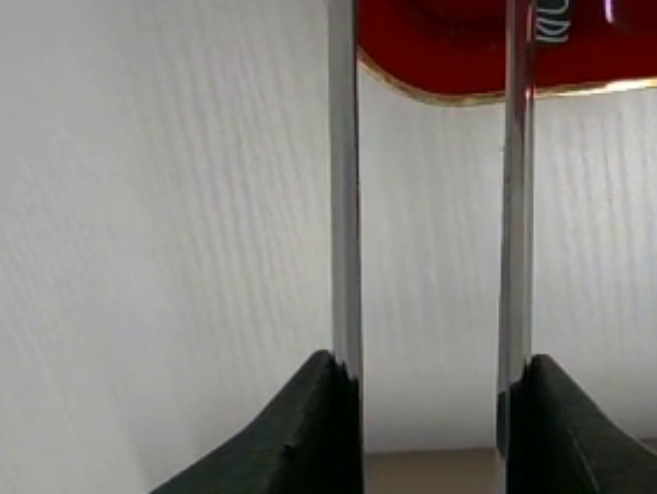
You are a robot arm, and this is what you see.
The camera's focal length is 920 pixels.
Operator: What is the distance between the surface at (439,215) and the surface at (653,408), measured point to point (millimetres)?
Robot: 89 mm.
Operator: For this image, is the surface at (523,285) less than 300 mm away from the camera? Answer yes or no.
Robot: Yes.
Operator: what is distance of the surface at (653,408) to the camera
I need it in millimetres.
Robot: 264 mm.
